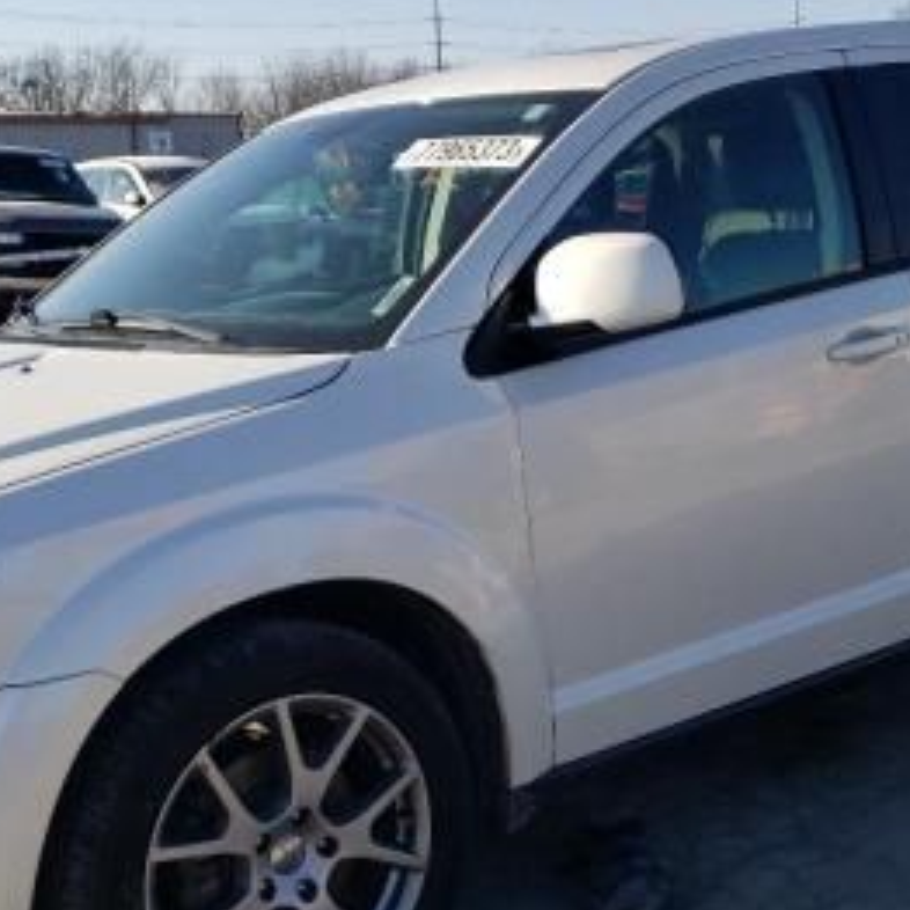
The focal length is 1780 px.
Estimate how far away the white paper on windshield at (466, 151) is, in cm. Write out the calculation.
Opposite edges: (399, 153), (535, 151)
True size ≈ 29.1 cm
Size in pixels = √((535 − 399)² + (153 − 151)²) = 136 px
Depth = focal length × true size / size in pixels = 1780 × 29.1 / 136 = 380.9 cm
